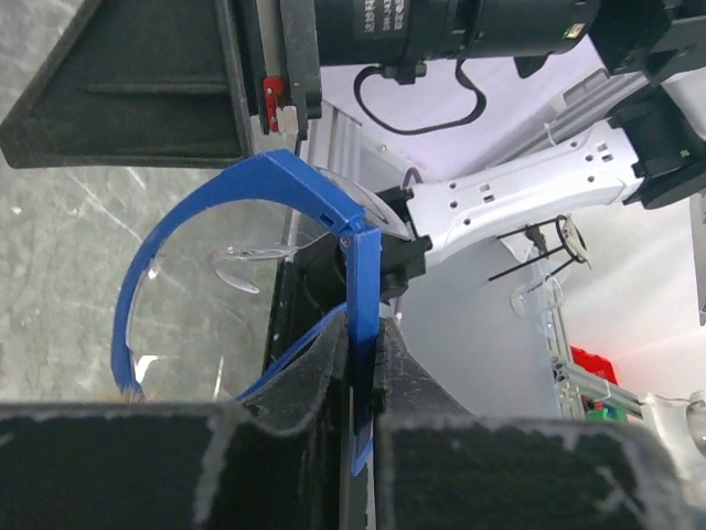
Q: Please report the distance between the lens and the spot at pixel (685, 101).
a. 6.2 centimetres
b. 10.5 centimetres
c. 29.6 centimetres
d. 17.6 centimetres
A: c.
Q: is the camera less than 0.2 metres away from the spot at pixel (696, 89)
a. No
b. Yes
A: a.
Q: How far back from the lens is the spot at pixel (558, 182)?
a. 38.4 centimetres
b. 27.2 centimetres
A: a.
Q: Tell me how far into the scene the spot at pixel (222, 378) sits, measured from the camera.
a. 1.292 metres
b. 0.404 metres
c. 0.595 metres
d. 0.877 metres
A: b.
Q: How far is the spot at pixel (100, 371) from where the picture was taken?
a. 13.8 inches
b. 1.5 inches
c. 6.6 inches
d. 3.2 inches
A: a.
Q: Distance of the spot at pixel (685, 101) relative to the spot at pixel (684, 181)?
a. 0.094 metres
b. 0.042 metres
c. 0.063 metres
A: a.
